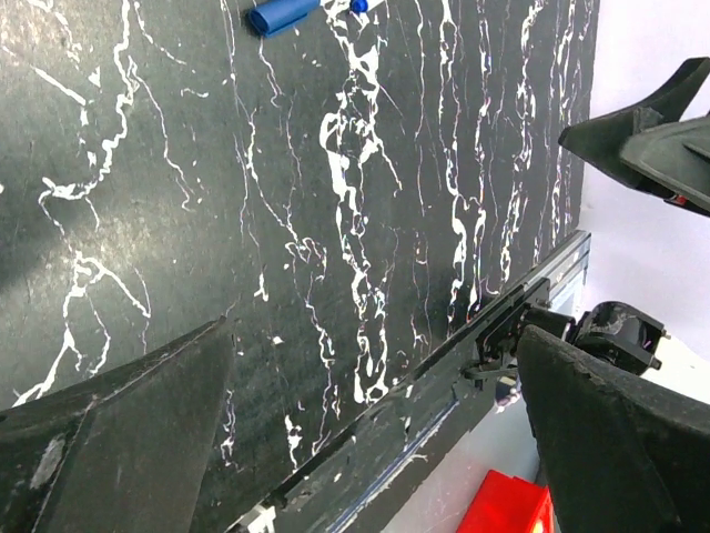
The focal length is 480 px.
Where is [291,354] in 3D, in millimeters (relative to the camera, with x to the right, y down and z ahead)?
(-38, 53, 287)

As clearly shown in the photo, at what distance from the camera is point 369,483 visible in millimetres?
389

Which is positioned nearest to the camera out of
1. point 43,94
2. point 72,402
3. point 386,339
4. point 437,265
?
point 72,402

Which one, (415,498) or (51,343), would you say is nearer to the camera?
(51,343)

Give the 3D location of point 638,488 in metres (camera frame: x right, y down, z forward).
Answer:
(0.047, 0.037, 0.076)

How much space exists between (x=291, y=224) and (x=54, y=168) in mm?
118

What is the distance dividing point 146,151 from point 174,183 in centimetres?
1.8

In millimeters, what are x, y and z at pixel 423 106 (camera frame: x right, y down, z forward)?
(49, -115, 344)

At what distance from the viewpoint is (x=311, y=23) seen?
25.2 cm

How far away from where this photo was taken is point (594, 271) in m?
0.782

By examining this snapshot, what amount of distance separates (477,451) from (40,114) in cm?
54.6

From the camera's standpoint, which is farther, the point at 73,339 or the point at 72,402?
the point at 73,339

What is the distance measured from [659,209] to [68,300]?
2.456ft

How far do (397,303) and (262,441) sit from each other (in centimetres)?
14.2

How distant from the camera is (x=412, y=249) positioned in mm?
369

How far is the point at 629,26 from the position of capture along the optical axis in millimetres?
621

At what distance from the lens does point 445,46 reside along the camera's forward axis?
0.351 m

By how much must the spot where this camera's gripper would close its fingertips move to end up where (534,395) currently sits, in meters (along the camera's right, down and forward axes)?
(0.043, 0.015, -0.021)

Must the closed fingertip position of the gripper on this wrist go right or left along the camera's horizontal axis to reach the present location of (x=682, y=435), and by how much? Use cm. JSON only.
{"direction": "right", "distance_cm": 4.1}

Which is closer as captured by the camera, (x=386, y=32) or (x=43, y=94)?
(x=43, y=94)

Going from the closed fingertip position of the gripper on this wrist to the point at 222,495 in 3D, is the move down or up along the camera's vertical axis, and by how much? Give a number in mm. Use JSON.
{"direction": "down", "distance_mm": 107}

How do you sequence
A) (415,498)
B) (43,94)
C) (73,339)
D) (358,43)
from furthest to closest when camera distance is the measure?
(415,498) → (358,43) → (73,339) → (43,94)

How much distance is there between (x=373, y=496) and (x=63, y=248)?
0.309m

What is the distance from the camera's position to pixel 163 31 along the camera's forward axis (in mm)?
196

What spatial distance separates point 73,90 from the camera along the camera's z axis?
0.176 metres

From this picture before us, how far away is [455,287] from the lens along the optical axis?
1.437ft

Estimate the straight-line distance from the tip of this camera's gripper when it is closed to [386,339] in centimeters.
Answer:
21.9
